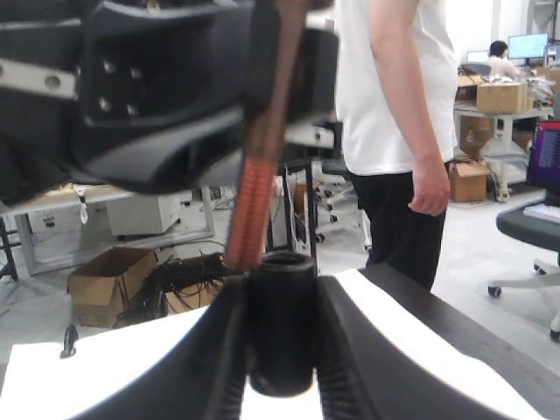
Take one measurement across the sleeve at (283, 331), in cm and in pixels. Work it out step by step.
Real size ≈ 3.5 cm
Edge pixels: (283, 251), (283, 396)
Apparent size = 396 - 251 = 145 px
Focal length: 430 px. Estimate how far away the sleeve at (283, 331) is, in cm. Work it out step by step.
Depth = focal length · real size / apparent size = 430 · 3.5 / 145 = 10.4 cm
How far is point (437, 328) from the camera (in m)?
0.652
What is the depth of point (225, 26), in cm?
9.2
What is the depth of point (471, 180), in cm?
301.9
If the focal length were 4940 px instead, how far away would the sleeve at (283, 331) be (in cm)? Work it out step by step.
Depth = focal length · real size / apparent size = 4940 · 3.5 / 145 = 119.2 cm
